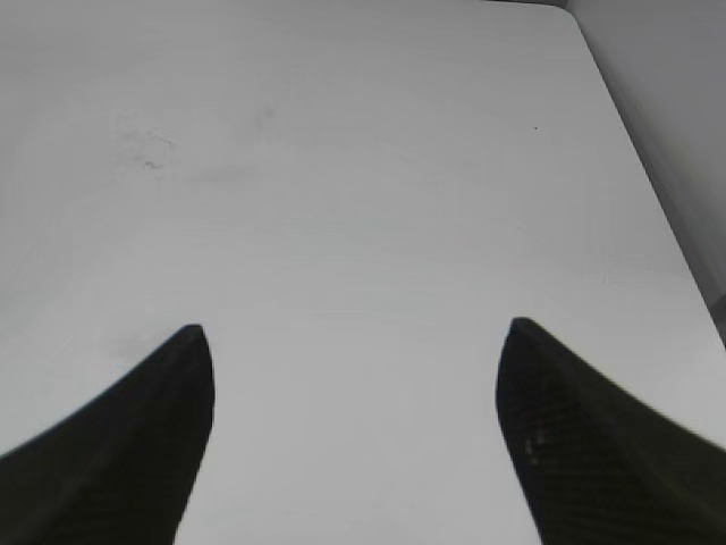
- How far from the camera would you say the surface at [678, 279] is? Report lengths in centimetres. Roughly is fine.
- about 40 cm
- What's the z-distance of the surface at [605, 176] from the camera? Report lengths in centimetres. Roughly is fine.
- about 46 cm
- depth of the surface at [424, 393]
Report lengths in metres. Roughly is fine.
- about 0.33 m
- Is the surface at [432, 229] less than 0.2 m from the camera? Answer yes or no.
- no
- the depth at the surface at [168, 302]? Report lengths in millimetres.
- about 357 mm
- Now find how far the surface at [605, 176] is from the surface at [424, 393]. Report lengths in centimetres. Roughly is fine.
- about 25 cm
